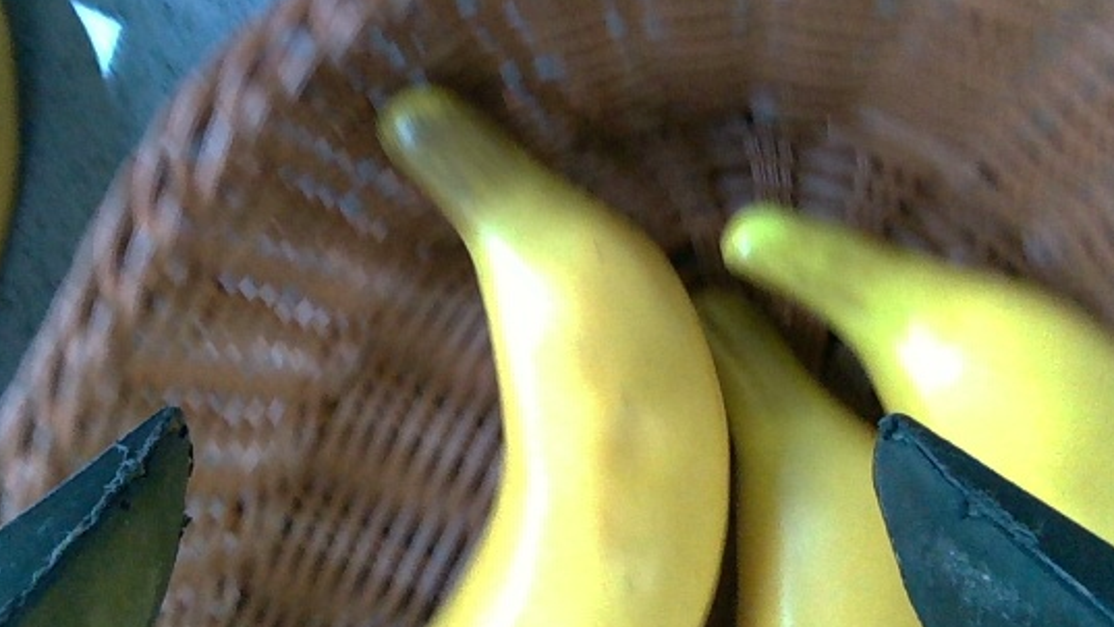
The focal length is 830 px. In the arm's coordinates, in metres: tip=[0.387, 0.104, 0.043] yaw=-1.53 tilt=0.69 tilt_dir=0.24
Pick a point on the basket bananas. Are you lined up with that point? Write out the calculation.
Basket bananas: at (600, 470)
Where the gripper would land if it went straight down: (546, 422)
Offset right in the picture ≈ 0.008 m
Offset up in the picture ≈ -0.007 m
Picture right, in the arm's axes = (cos(yaw), sin(yaw)) = (cos(-1.53), sin(-1.53)) = (0.041, -0.999)
Picture up, in the arm's axes = (-sin(yaw), cos(yaw)) = (0.999, 0.041)
Move = offset right · picture right + offset up · picture up = 0.008 · (0.041, -0.999) + (-0.007) · (0.999, 0.041) = (-0.007, -0.008) m
Goal = tip + move = (0.387, 0.104) + (-0.007, -0.008) = (0.380, 0.096) m
Distance to move = √((-0.007)² + (-0.008)²) = 0.011 m
Lined up (within 0.02 m)? 0.011 < 0.02, so yes
